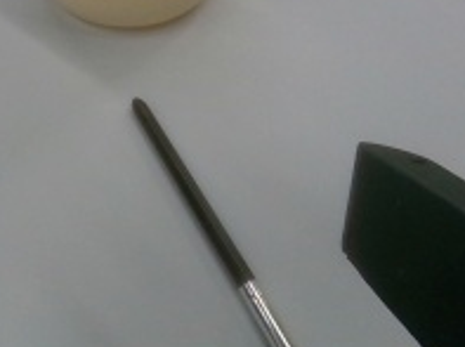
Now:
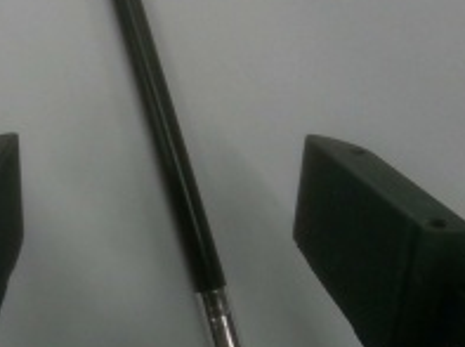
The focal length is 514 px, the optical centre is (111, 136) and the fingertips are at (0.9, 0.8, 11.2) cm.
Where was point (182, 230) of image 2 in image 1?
[205, 229]
